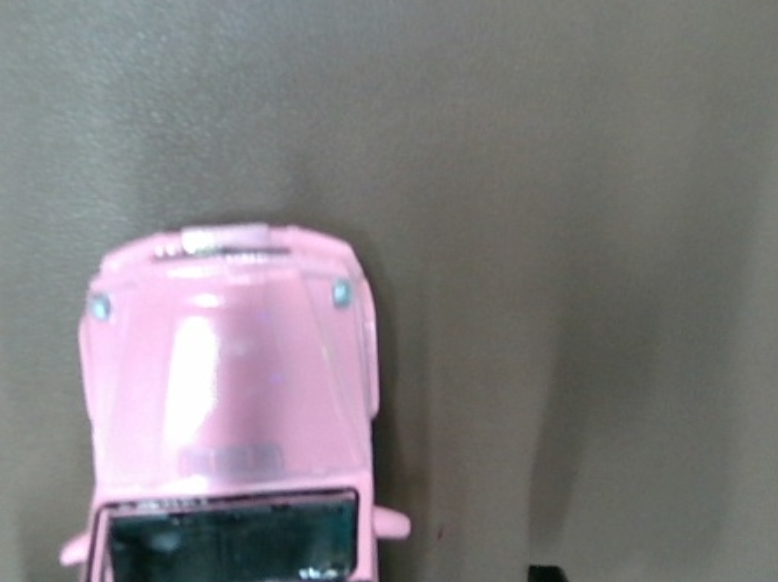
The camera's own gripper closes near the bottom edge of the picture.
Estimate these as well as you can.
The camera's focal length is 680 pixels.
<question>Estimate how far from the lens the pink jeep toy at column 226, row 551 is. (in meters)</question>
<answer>0.122 m</answer>
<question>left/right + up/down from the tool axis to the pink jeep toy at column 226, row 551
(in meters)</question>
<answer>0.016 m left / 0.025 m up</answer>
